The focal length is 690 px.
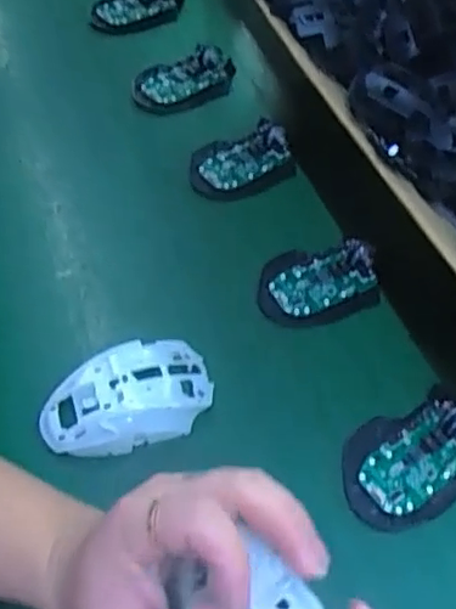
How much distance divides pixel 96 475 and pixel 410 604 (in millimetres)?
218

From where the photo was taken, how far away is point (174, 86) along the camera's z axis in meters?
0.703

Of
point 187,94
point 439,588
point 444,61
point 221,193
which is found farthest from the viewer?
point 187,94

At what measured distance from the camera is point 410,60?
20.89 inches

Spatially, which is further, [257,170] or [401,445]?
[257,170]

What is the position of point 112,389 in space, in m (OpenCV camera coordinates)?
(-0.077, 0.056, 0.480)

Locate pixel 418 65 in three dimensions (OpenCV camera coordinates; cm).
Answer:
(15.4, -19.4, 53.4)

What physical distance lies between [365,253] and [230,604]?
0.336 metres

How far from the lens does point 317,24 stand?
22.10 inches

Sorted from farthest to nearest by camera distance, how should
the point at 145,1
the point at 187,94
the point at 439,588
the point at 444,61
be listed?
1. the point at 145,1
2. the point at 187,94
3. the point at 444,61
4. the point at 439,588

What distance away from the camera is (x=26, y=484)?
0.413 meters

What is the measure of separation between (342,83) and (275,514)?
1.224ft

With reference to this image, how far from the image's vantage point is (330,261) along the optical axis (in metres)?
0.582

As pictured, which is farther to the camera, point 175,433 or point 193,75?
point 193,75

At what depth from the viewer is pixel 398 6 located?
0.553 meters

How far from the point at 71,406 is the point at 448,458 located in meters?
0.263

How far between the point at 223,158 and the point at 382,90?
0.605 feet

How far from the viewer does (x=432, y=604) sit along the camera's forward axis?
44.9 cm

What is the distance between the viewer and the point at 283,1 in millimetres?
579

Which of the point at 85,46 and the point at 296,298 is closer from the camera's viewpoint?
the point at 296,298

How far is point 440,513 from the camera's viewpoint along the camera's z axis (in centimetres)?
47.7

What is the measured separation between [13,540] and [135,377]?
0.131m

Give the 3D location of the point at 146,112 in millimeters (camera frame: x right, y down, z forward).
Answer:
(-83, -196, 696)
